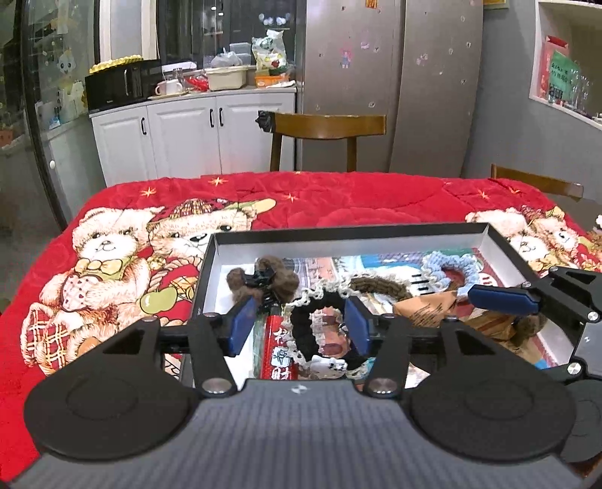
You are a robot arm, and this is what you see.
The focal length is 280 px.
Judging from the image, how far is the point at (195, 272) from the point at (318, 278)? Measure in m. Close to 0.124 meters.
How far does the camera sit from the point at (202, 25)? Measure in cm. Maybe 153.5 centimeters.
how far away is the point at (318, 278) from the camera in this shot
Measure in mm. Depth: 259 millimeters.
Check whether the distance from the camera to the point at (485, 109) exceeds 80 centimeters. Yep
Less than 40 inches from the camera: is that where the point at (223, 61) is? Nope
